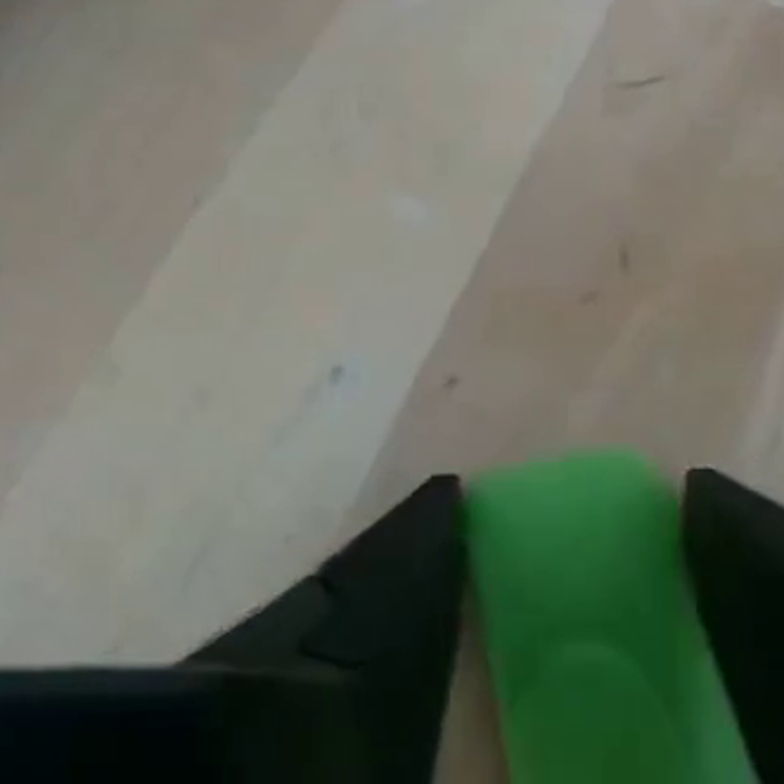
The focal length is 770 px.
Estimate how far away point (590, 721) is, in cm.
8.9
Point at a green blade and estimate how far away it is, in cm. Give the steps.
Position in the image: (617, 716)
Endpoints: (489, 652), (694, 612)
Size in pixels = sqrt((694 - 489)^2 + (652 - 612)^2) = 209 px
Physical size ≈ 2.5 cm
Depth = focal length * physical size / size in pixels = 770 * 2.5 / 209 = 9.2 cm
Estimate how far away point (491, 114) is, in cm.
11.1
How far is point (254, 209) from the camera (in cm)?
10.7
